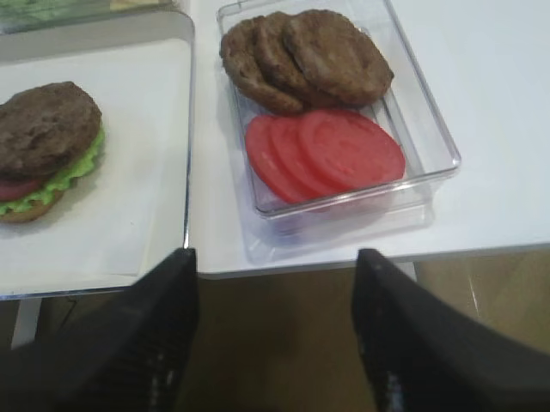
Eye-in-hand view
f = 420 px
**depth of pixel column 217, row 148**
approximately 34.7 centimeters

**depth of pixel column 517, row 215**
approximately 29.3 centimeters

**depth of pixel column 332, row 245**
approximately 30.1 centimeters

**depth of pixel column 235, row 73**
approximately 29.8 centimeters

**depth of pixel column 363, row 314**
approximately 10.9 centimeters

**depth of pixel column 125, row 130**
approximately 36.4 centimeters

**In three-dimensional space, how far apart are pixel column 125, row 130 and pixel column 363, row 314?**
approximately 31.0 centimeters

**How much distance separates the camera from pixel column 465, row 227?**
approximately 29.5 centimeters

